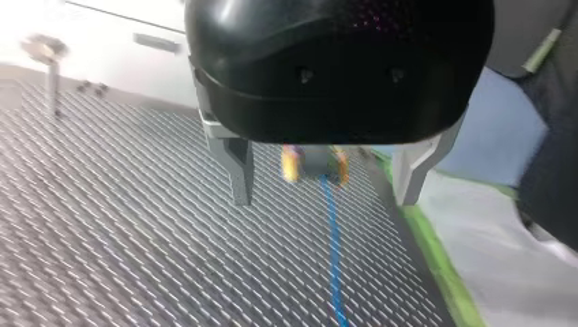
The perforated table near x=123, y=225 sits 17.9in from the camera.
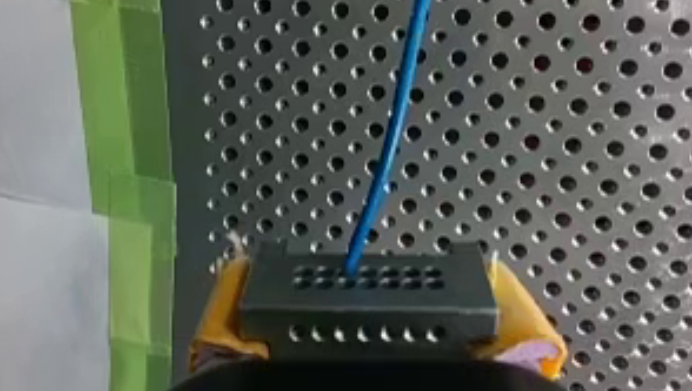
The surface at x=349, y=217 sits 15.3in from the camera.
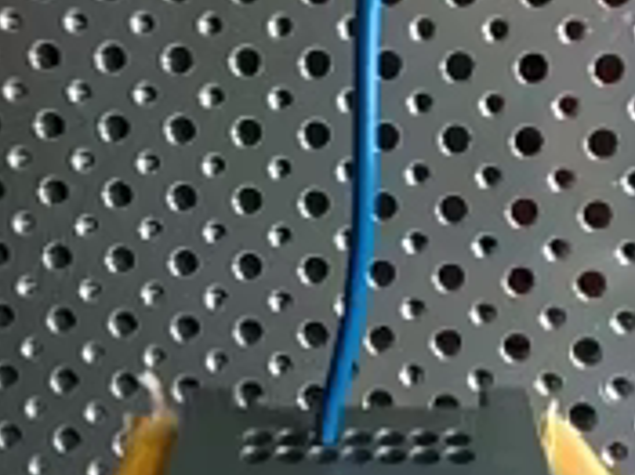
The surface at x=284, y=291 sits 12.8in from the camera.
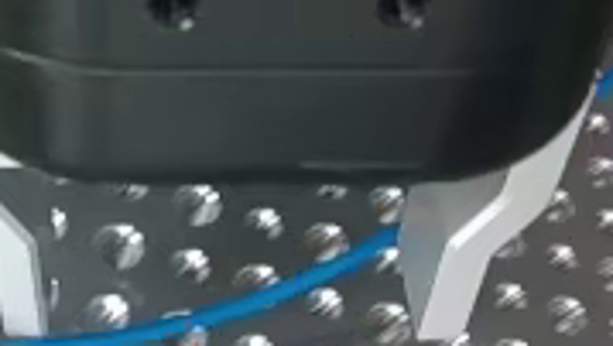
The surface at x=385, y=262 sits 8.4in from the camera.
